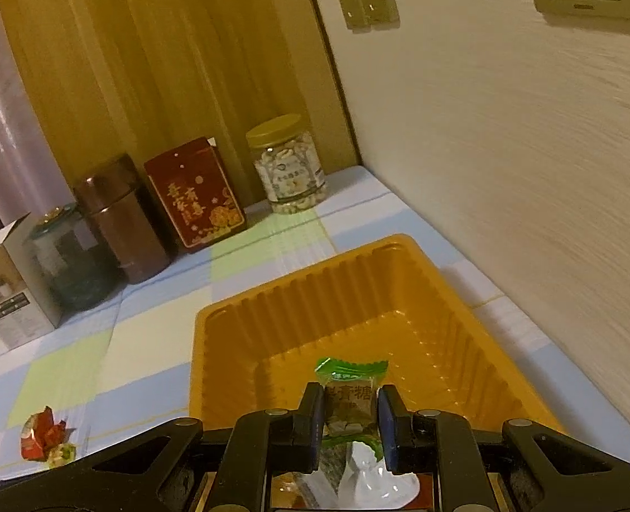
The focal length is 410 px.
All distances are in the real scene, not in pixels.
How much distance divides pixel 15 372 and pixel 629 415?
0.792 metres

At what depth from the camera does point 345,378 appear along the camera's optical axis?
13.7cm

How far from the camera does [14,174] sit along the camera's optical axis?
1328 millimetres

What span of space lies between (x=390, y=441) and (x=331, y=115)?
2.209ft

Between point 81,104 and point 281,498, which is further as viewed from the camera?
point 81,104

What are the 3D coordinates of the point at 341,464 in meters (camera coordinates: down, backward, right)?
(0.134, -0.247, 0.016)

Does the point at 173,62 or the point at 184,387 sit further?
the point at 173,62

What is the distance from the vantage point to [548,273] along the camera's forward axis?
0.281m

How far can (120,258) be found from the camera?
627 mm

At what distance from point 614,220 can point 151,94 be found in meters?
0.657

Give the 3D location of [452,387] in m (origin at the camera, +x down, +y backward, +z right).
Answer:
(0.098, -0.291, 0.103)

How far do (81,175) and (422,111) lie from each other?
568 millimetres

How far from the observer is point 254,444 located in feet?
0.255

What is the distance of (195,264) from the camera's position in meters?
0.627

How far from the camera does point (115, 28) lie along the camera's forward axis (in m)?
0.550

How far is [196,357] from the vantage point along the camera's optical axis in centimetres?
32.8

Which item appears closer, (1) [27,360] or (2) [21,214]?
(1) [27,360]

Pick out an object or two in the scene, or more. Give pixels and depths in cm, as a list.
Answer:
- green-topped candy (349, 394): 13.2 cm
- orange tray (296, 292): 38.0 cm
